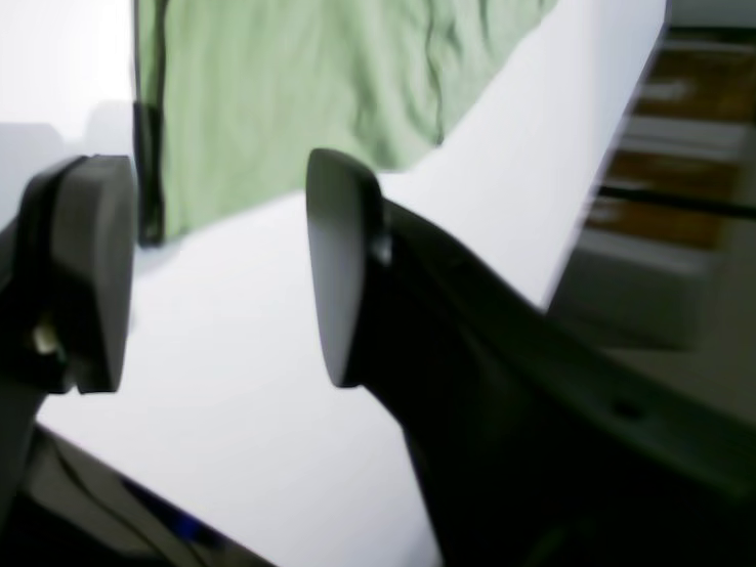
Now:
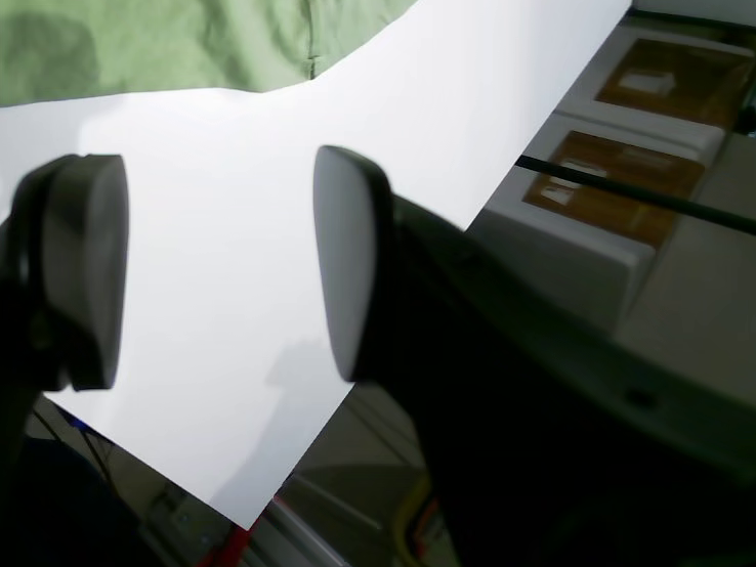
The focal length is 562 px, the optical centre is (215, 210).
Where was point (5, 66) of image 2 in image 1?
[198, 191]
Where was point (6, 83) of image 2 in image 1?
[199, 208]
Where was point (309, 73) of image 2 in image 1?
[437, 142]
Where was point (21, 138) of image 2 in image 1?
[210, 263]
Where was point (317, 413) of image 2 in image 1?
hidden
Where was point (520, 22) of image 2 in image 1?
[587, 54]
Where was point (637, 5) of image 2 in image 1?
[671, 22]
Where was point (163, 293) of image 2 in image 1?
[324, 397]
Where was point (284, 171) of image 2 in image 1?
hidden
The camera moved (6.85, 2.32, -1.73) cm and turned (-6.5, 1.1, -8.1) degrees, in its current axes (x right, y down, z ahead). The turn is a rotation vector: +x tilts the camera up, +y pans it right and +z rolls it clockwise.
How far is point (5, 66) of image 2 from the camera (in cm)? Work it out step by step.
Match in image 1: (198, 191)
Lens distortion: small
Corrected for the turn = (198, 191) rotated by (6.5, -1.1, 8.1) degrees = (194, 124)
Disparity in x = 194 - 5 = 189 px
Pixels from centre = 194 - 215 = -21 px
Depth = (focal length * move right - pixels from centre * move ahead) / disparity = (562 * 6.85 - (-21) * (-1.73)) / 189 = (3849.7 - 36.33) / 189 = 3813.37 / 189 = 20.2 cm
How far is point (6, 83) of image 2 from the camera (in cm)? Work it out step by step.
Match in image 1: (199, 208)
Lens distortion: small
Corrected for the turn = (199, 208) rotated by (6.5, -1.1, 8.1) degrees = (193, 141)
Disparity in x = 193 - 6 = 187 px
Pixels from centre = 193 - 215 = -22 px
Depth = (focal length * move right - pixels from centre * move ahead) / disparity = (562 * 6.85 - (-22) * (-1.73)) / 187 = (3849.7 - 38.06) / 187 = 3811.64 / 187 = 20.4 cm
